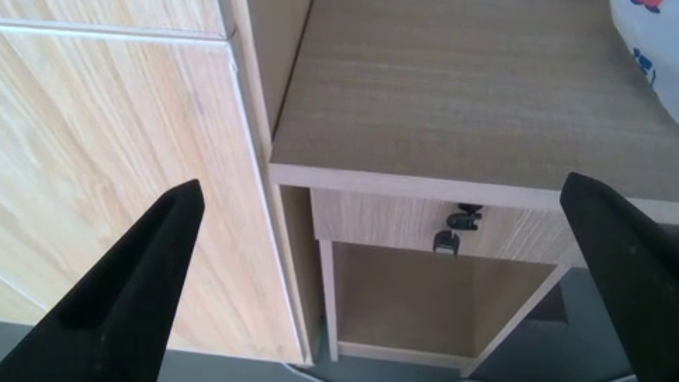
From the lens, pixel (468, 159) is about 387 millimetres away.
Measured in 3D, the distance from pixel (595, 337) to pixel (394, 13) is 878 millimetres.
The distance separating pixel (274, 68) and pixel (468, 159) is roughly 177 millimetres.
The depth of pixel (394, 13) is 506 millimetres.
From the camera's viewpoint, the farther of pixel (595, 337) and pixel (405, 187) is pixel (595, 337).
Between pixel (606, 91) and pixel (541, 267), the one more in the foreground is pixel (606, 91).
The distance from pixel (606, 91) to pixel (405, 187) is 219 millimetres.
